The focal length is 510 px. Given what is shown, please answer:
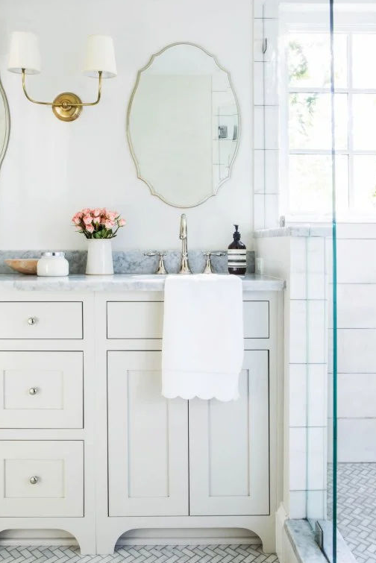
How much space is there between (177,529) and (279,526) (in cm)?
36

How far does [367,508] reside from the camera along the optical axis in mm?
1934

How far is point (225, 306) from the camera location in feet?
5.49

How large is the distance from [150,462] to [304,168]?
129cm

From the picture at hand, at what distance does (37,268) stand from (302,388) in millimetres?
1115

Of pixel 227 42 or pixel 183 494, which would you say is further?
pixel 227 42

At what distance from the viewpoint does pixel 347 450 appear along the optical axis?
2.39 metres

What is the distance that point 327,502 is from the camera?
151 centimetres

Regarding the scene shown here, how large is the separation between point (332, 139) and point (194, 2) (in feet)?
4.71

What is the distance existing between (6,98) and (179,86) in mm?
795

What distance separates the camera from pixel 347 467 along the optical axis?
7.63ft

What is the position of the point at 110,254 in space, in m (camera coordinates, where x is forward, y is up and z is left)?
(2.19, 0.12, 0.33)

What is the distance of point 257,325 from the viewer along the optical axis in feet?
5.81

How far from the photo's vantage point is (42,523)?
1758mm

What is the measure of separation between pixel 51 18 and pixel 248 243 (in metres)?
1.37

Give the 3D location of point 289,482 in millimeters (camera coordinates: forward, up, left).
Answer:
(1693, -652, -327)

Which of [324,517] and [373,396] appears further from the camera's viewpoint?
[373,396]

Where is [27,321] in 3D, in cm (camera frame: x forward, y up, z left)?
(174, -14, 55)

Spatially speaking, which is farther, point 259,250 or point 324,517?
point 259,250

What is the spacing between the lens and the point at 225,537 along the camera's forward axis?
186 cm

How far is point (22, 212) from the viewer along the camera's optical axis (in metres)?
2.33
